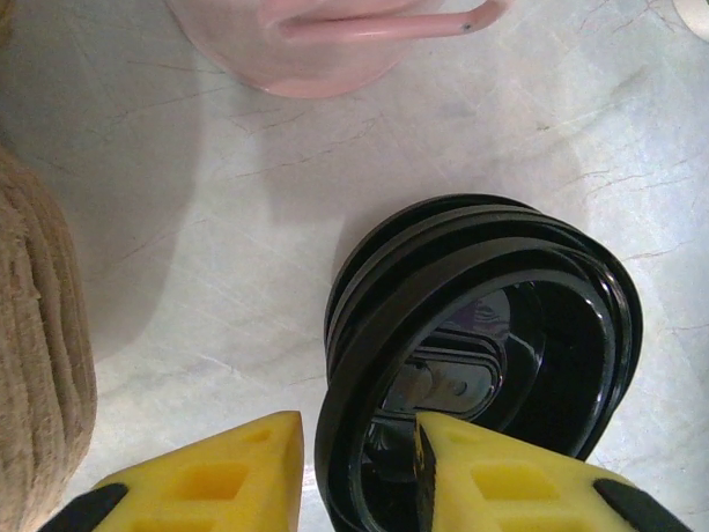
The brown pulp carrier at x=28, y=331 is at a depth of 9 centimetres.
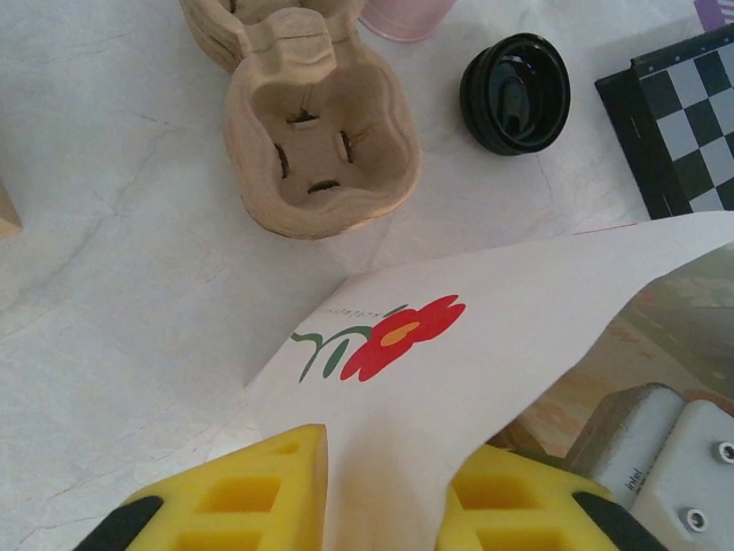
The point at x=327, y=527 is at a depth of 9 centimetres.
